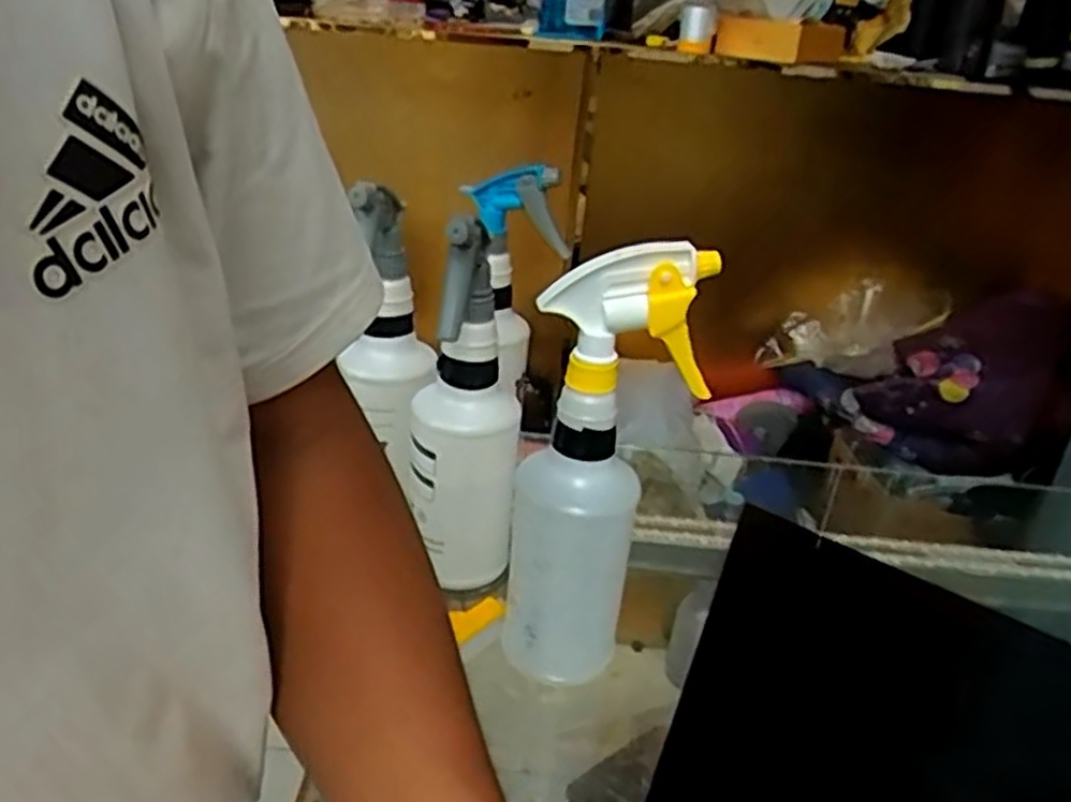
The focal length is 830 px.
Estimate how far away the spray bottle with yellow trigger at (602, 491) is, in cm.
55.2
